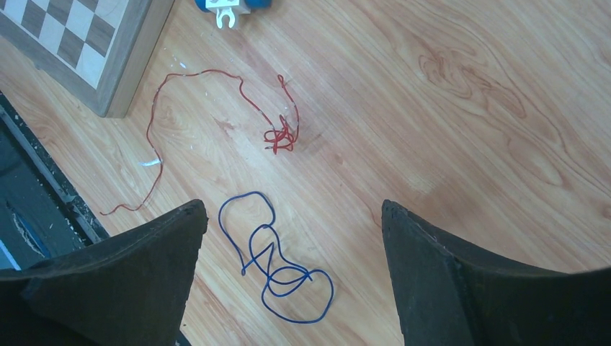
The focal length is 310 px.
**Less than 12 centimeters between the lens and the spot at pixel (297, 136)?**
No

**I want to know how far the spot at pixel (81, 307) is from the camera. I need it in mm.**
68 millimeters

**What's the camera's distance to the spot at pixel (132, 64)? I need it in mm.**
297 millimeters

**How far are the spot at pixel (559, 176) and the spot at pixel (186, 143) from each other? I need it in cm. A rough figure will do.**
31 centimeters

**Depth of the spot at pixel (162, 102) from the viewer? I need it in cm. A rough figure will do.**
31 centimeters

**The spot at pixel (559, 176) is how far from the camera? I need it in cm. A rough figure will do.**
21 centimeters

